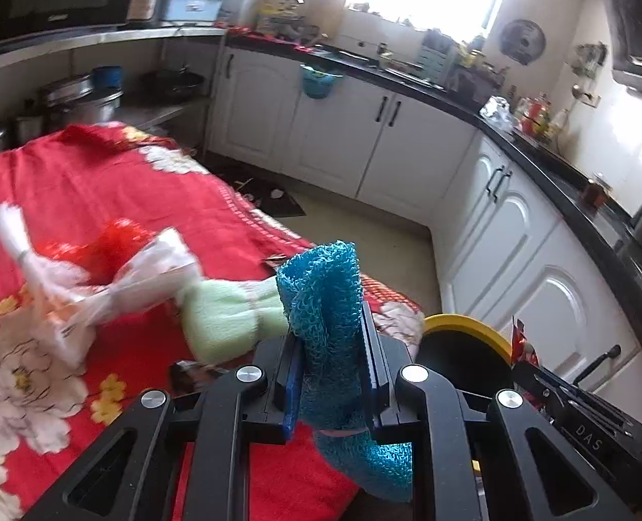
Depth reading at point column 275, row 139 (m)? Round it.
1.45 m
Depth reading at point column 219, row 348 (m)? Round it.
0.22 m
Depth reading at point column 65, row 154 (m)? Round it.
0.40 m
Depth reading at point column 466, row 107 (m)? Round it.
1.27 m
